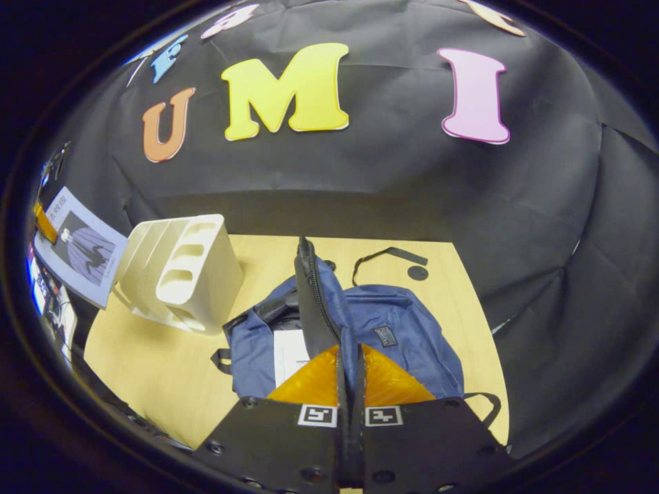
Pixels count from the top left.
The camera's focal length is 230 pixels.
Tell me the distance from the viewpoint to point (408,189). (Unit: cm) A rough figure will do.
Point (408,189) sits about 56 cm away.
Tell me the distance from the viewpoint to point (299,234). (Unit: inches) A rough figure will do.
29 in.
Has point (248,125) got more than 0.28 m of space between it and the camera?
yes
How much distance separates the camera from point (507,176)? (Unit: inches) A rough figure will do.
I'd say 17 in.
